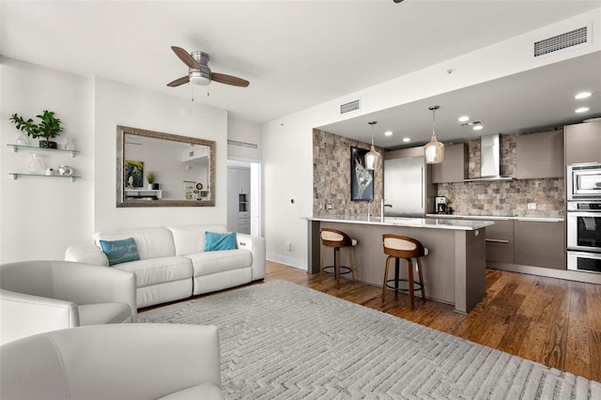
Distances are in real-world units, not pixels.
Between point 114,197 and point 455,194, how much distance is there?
6344 millimetres

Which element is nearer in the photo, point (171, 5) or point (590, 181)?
point (171, 5)

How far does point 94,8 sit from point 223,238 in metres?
2.85

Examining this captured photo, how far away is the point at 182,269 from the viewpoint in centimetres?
331

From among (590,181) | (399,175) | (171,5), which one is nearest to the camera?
(171,5)

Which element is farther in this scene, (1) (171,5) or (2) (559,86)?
(2) (559,86)

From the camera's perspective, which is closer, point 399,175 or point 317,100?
point 317,100

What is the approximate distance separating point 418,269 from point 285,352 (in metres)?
1.90

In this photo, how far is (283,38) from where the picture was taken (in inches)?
110

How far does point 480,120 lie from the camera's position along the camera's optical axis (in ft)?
14.4

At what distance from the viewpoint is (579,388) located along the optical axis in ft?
5.66

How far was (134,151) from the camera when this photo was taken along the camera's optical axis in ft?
12.9

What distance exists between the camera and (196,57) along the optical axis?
301 centimetres

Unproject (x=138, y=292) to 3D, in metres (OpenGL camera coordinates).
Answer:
(-1.77, -1.01, -3.02)

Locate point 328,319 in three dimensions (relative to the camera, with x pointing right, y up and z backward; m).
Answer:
(0.27, -1.19, -2.73)

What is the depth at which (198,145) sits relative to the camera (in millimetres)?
4547

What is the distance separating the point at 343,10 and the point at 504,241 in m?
4.60

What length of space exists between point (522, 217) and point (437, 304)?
278 centimetres

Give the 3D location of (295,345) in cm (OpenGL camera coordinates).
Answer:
(-4, -119, -226)

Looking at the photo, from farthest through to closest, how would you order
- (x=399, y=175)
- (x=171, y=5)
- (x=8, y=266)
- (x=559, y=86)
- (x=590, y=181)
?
(x=399, y=175), (x=590, y=181), (x=559, y=86), (x=171, y=5), (x=8, y=266)

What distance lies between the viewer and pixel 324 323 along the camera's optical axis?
265cm

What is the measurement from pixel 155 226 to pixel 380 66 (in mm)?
3785

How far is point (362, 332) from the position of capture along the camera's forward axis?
2.46m
